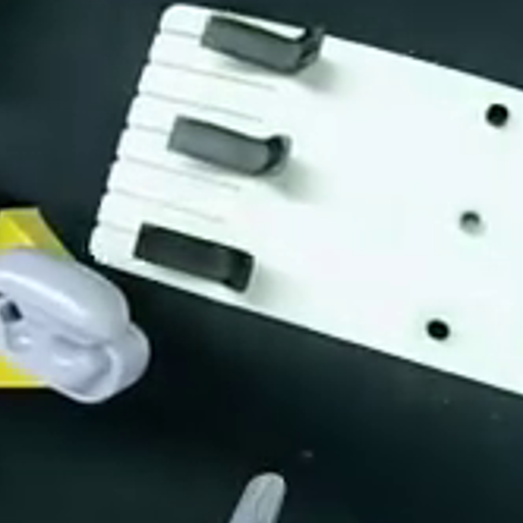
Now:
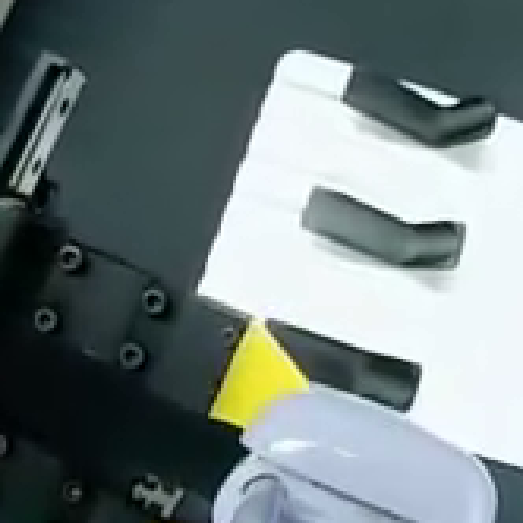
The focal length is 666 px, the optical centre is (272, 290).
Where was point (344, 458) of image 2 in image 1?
[26, 283]
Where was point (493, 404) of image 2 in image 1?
[334, 288]
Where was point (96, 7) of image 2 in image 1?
out of view
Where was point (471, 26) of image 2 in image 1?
out of view
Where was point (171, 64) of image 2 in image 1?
[85, 25]
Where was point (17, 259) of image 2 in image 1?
out of view
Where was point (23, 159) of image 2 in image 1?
out of view
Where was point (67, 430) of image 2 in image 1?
out of view
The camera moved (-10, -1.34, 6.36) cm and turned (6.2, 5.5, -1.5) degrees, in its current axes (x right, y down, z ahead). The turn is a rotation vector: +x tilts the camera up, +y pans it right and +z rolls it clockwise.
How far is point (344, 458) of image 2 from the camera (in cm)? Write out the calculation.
Match in image 1: (26, 283)
Lens distortion: too large to triangulate
Estimated depth ≈ 11.0 cm
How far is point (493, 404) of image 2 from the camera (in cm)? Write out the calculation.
Match in image 1: (334, 288)
Lens distortion: too large to triangulate
Estimated depth ≈ 29.2 cm
